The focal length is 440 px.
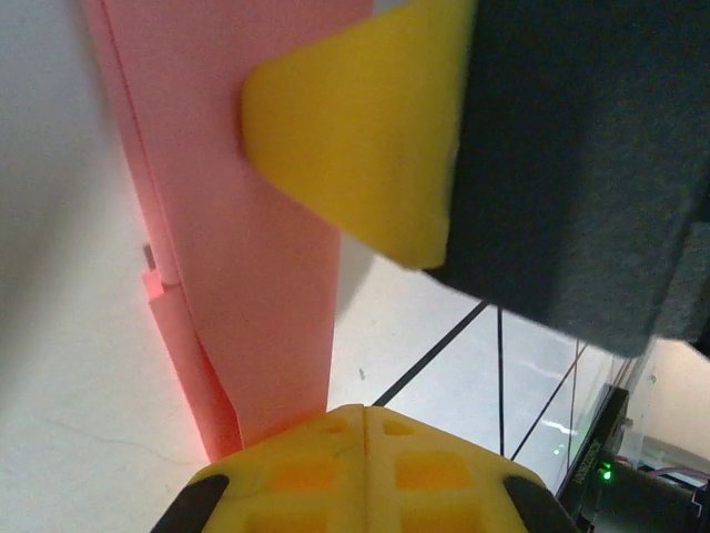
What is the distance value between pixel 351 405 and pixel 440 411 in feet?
0.226

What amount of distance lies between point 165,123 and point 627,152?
58 mm

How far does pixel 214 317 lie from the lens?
7.4 cm

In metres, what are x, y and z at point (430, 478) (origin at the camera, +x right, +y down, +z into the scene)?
(0.013, 0.035, 0.073)

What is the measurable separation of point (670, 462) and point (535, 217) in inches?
29.33

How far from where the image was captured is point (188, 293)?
0.070 m

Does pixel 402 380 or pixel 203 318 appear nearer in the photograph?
pixel 203 318

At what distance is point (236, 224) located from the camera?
74mm

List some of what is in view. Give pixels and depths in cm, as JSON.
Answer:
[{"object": "narrow folded pink strip", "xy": [256, 232], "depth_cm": 7.8}]

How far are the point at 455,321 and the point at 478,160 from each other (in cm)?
10.0

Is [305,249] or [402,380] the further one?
[402,380]

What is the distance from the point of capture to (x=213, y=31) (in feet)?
0.215

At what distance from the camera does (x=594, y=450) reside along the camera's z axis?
34.0 centimetres

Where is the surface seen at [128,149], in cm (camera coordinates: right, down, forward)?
(-3.1, -1.7, 6.1)

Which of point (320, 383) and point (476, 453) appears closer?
point (476, 453)

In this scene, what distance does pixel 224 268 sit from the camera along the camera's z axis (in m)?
0.074

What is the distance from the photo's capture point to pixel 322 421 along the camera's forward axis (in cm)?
8.3

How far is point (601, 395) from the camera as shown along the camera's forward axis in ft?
1.167
